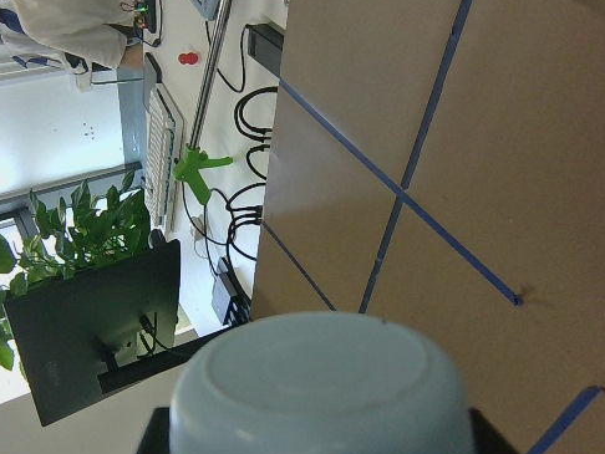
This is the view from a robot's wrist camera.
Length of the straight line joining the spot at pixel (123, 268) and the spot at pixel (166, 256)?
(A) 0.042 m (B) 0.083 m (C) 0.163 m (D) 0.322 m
(B)
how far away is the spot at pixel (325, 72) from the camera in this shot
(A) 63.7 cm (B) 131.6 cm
(A)
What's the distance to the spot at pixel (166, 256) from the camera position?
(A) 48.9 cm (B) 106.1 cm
(B)
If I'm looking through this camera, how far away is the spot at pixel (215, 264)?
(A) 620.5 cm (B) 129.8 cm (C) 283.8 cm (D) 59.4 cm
(B)
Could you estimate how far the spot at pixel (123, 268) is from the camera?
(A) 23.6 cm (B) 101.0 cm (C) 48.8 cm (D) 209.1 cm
(B)
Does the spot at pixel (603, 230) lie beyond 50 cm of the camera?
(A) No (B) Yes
(A)
